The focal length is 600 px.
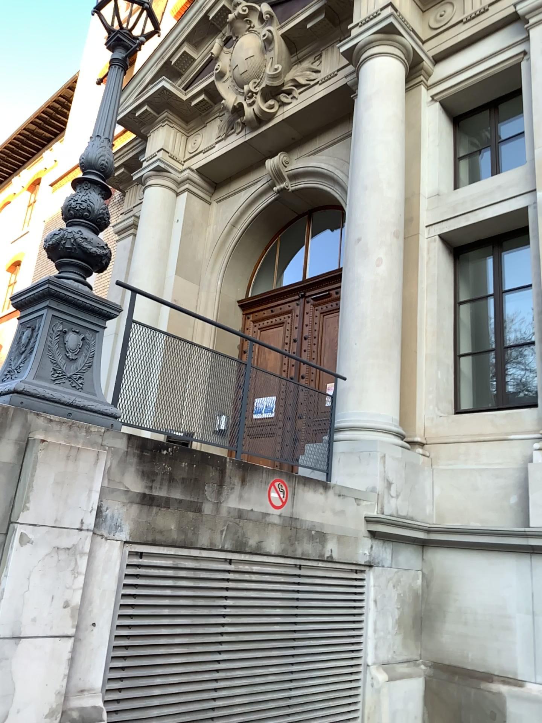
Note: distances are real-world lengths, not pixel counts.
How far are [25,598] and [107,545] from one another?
0.49m

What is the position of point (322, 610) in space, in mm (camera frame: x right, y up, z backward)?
(360, -1779, -4168)

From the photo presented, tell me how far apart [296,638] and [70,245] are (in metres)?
2.88

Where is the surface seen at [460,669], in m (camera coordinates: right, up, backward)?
(1.46, -2.42, -4.60)

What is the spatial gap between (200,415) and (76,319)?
1.20 meters

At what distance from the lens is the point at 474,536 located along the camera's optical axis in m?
4.79

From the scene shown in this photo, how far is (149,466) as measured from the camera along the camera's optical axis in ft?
10.7

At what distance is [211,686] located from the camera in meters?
3.41

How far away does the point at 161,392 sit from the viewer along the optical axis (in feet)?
12.9

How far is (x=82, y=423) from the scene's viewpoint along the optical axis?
9.91 ft

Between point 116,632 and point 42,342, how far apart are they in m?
1.55

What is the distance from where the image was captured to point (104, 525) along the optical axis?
3.02m

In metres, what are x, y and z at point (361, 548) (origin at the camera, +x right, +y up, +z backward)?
(0.69, -1.47, -4.56)

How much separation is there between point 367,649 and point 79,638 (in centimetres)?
246

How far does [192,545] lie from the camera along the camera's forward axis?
3443mm

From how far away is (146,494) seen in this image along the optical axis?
324 centimetres

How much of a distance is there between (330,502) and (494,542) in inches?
56.1

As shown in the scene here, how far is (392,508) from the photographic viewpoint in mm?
4988
